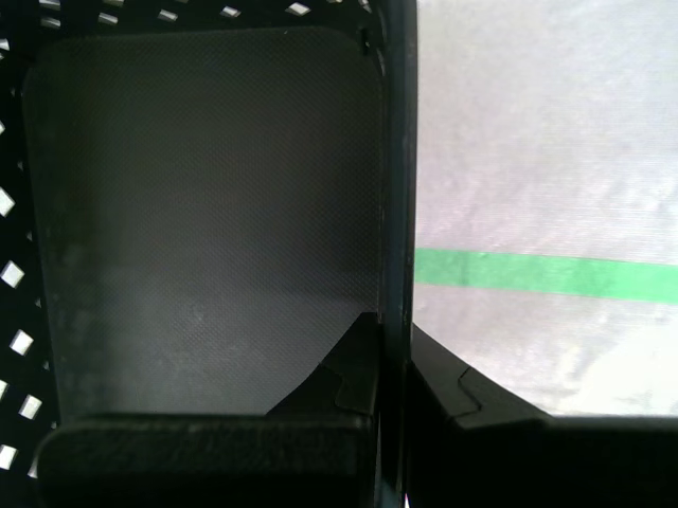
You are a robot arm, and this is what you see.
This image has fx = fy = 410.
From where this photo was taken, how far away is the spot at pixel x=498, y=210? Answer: 21.5 cm
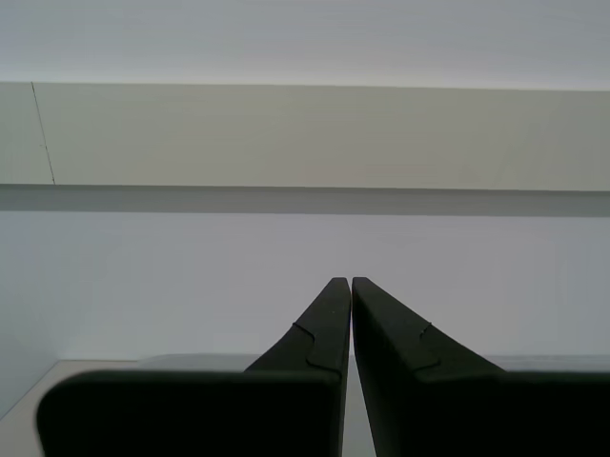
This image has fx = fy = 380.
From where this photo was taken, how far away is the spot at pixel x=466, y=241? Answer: 55.1 cm
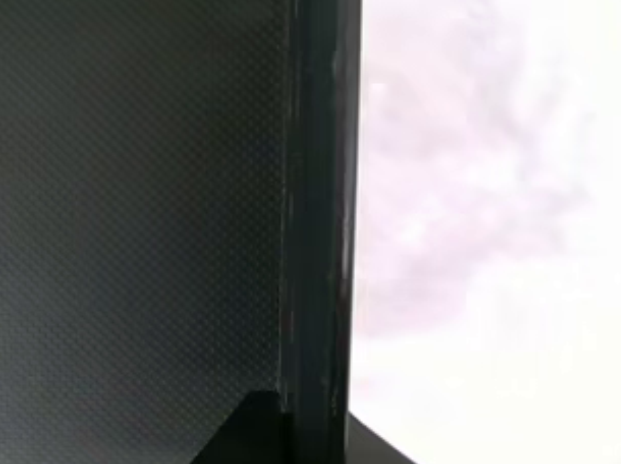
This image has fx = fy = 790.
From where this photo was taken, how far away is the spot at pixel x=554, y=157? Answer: 29.4 cm
